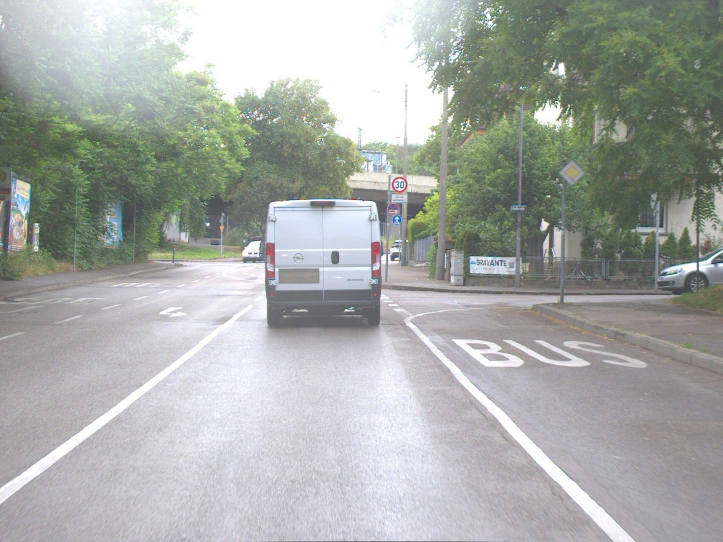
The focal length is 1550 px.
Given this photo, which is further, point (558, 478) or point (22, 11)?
point (22, 11)

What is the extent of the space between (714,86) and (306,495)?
20074 mm

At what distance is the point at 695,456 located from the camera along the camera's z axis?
11215mm

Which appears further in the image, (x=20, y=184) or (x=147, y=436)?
(x=20, y=184)

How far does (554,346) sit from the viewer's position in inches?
892

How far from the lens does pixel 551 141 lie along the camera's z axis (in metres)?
49.8

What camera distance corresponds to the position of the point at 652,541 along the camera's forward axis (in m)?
8.10

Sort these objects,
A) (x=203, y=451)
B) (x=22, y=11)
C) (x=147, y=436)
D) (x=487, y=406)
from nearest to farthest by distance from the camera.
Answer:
1. (x=203, y=451)
2. (x=147, y=436)
3. (x=487, y=406)
4. (x=22, y=11)

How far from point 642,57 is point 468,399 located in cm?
1412

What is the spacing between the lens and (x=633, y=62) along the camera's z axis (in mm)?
27856

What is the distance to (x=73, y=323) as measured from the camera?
28.4 metres

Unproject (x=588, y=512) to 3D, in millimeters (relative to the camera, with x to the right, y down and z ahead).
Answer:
(1299, 1375, 8869)

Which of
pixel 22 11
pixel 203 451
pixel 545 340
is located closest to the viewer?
pixel 203 451

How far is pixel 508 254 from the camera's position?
5728cm

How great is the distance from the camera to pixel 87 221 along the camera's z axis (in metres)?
60.2

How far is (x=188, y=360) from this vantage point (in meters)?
19.4

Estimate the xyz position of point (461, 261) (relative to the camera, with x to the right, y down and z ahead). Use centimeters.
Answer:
(367, -36, 5702)

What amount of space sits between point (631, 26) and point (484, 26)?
19.7ft

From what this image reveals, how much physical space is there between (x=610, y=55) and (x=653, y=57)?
10.9ft

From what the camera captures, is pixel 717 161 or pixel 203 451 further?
pixel 717 161

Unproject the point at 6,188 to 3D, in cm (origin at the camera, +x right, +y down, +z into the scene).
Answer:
(-981, -228, 4283)

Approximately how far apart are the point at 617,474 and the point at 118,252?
198 ft

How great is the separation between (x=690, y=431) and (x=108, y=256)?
2149 inches
